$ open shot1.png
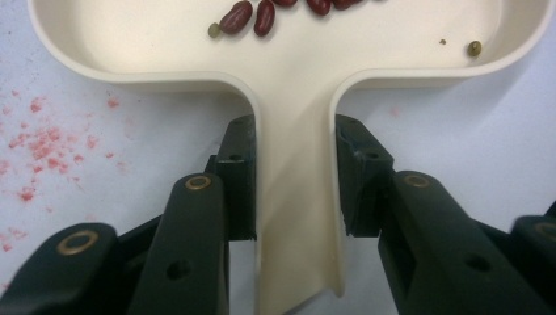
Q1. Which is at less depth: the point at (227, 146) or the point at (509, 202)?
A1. The point at (227, 146)

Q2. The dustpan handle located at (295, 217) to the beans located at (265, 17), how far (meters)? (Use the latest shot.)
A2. 0.071 meters

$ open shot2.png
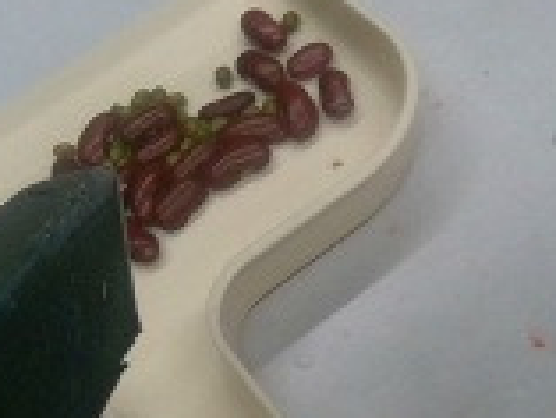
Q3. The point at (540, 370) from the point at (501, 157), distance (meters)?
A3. 0.053 meters

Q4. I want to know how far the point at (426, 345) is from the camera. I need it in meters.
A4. 0.155 meters

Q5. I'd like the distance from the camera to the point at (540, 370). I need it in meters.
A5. 0.146 meters

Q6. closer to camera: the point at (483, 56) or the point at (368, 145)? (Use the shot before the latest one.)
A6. The point at (368, 145)

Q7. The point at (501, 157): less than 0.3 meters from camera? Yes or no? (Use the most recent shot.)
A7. Yes

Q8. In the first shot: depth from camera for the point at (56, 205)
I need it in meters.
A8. 0.114 meters

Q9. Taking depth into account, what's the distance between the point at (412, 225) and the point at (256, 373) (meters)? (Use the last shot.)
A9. 0.048 meters

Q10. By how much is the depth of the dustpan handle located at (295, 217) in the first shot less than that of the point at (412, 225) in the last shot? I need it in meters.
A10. 0.075 meters

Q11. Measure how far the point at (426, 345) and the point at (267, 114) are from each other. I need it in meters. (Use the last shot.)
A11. 0.073 meters

